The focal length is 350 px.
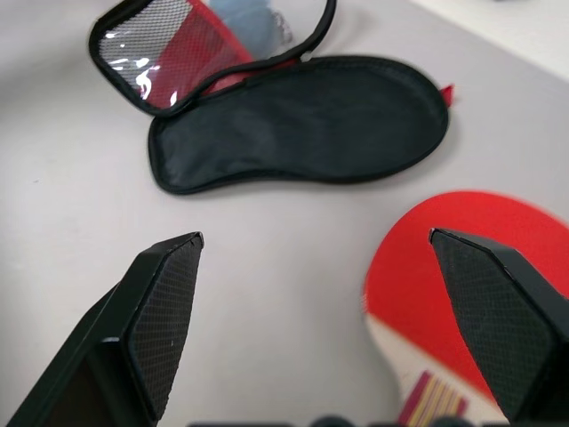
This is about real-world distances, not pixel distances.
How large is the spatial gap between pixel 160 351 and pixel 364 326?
16.5 centimetres

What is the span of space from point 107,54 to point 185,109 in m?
0.090

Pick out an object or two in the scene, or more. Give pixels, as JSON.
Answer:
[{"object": "paddle", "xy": [410, 276]}]

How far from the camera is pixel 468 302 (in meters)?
0.085

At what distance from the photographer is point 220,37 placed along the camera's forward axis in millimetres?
326

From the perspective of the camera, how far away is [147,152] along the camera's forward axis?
31.5 cm

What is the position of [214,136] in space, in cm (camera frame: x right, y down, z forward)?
(-5.6, -6.7, 30.1)

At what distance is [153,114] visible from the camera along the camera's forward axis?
1.031ft

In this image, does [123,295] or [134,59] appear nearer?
[123,295]

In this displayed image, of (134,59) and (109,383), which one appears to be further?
(134,59)

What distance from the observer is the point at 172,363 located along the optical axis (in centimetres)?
7.8

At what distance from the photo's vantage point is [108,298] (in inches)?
2.72

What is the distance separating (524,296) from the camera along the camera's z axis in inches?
2.60

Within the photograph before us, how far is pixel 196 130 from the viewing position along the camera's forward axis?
1.008 feet

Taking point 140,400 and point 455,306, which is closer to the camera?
point 140,400

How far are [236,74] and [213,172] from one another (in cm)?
10.9

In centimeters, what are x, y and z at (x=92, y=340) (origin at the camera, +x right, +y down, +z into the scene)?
(-3.2, 2.1, 5.9)

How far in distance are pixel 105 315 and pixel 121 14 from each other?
0.350 metres
